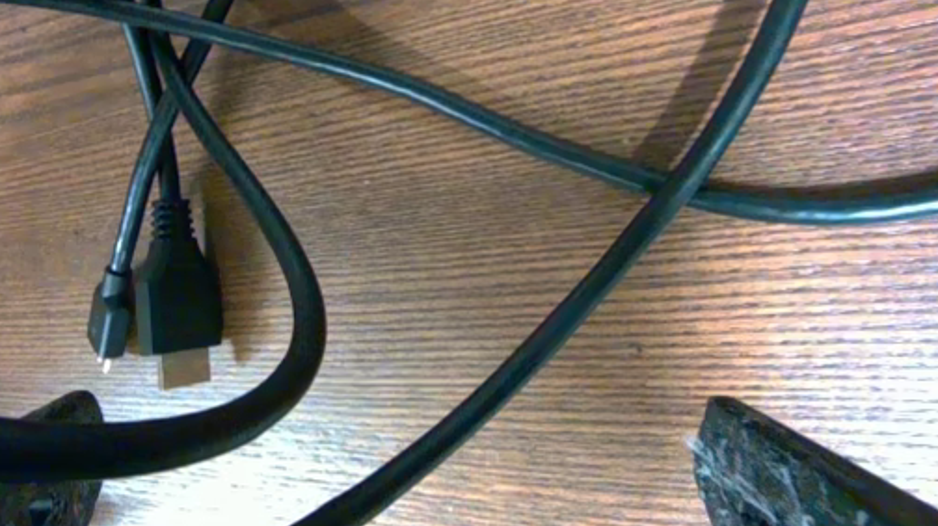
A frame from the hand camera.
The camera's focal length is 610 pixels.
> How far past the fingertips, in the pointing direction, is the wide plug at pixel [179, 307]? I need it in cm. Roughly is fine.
It's 7 centimeters.
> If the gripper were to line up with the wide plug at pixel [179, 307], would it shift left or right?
I'd say left.
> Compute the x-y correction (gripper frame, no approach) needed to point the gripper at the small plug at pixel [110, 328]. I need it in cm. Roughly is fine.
Go 9 centimeters left and 3 centimeters down.
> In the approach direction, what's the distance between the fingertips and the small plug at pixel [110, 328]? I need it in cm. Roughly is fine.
8 centimeters or so.
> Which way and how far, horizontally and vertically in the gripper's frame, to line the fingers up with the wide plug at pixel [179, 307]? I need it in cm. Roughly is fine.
You'd move 6 centimeters left and 2 centimeters down.
